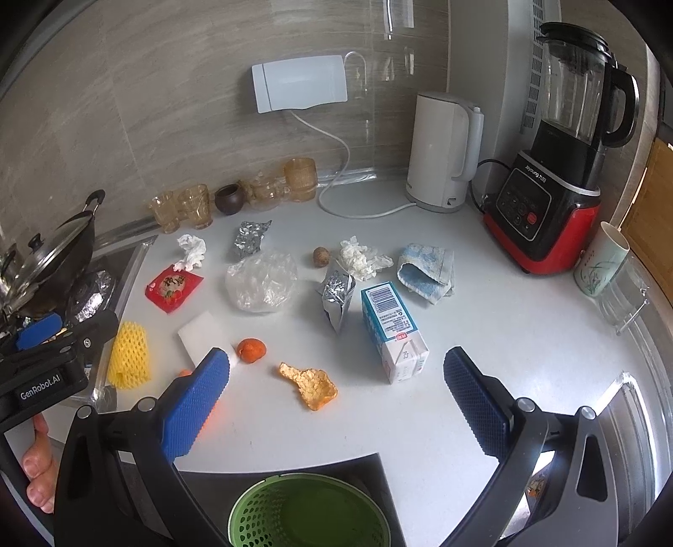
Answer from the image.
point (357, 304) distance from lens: 0.378 meters.
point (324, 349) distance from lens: 0.330 meters.
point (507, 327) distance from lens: 0.326 meters.
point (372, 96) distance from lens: 0.491 meters.
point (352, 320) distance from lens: 0.359 meters.
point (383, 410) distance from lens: 0.268 meters.
